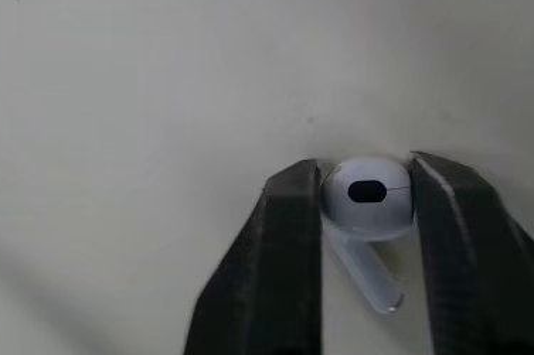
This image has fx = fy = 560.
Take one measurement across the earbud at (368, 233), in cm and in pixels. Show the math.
Actual size ≈ 2.7 cm
Edges: (368, 157), (368, 300)
Size in the image = 300 - 157 = 143 px
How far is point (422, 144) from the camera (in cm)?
10.2
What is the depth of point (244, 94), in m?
0.109
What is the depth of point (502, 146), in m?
0.097
